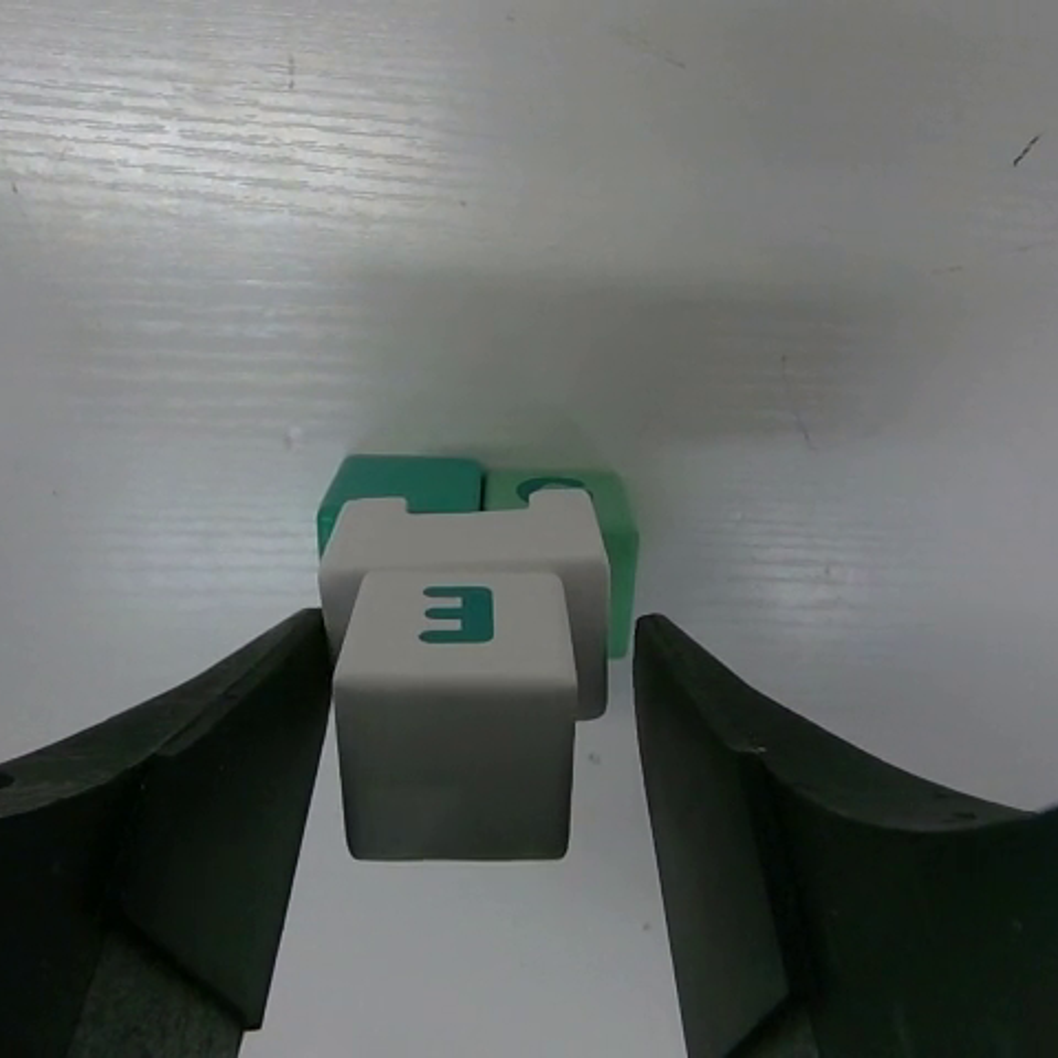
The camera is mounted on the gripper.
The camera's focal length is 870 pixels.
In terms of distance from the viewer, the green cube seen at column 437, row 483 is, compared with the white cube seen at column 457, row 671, farther.
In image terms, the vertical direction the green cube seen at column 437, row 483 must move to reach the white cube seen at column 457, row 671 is down.
